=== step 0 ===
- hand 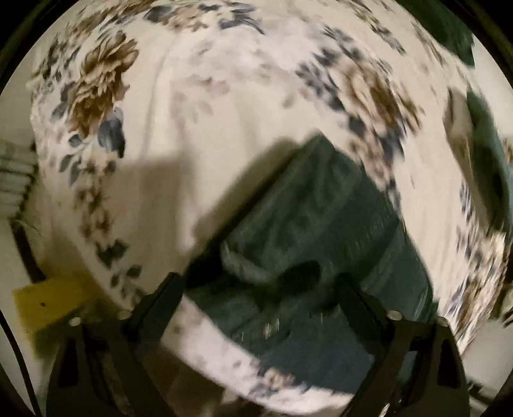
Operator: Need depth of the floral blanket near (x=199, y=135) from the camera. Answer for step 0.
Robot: About 7.5 inches
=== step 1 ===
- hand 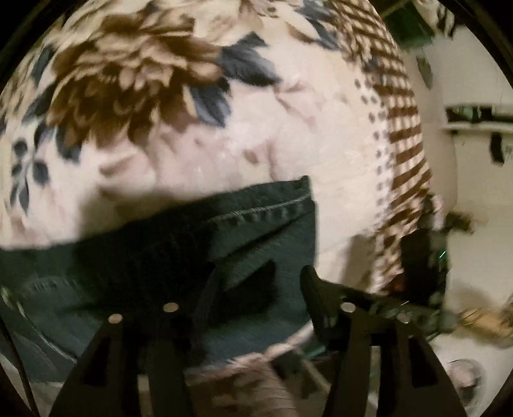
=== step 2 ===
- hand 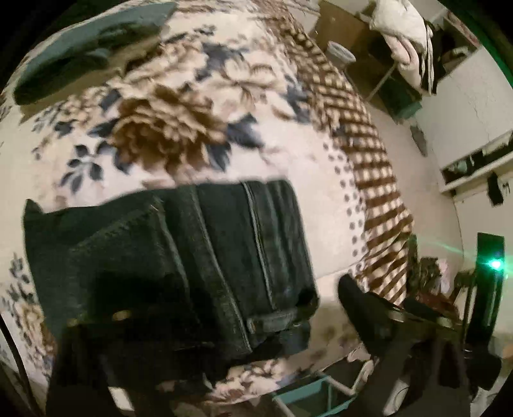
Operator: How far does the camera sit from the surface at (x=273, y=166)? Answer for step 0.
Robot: About 7.9 inches
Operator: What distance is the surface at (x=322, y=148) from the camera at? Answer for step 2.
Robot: About 11.4 inches
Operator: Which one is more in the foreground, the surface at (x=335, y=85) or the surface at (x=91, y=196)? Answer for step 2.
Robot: The surface at (x=91, y=196)
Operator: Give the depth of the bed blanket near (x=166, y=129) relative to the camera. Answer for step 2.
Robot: About 8.6 inches
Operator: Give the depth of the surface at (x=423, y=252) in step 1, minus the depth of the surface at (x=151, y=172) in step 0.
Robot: -1.8 inches
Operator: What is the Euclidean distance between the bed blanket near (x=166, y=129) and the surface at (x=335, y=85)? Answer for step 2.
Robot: About 14.7 inches
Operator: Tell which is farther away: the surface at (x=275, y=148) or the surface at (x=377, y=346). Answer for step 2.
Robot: The surface at (x=275, y=148)
